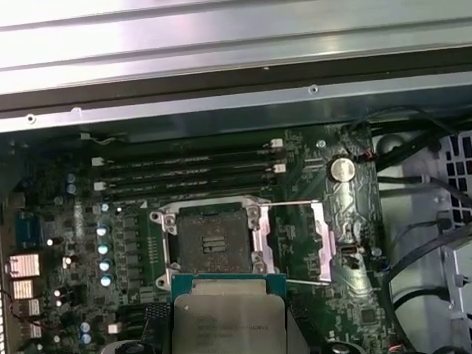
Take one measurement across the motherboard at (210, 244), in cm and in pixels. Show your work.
True size ~ 30.1 cm
Edges: (17, 244), (380, 244)
Size in pixels = 380 - 17 = 363 px
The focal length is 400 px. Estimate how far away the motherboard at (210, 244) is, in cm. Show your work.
Distance = focal length * true size / size in pixels = 400 * 30.1 / 363 = 33.2 cm
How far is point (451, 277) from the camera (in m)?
0.255
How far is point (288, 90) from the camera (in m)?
0.190
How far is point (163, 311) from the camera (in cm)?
14.7
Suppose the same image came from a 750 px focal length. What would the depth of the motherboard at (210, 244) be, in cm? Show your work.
Distance = focal length * true size / size in pixels = 750 * 30.1 / 363 = 62.2 cm
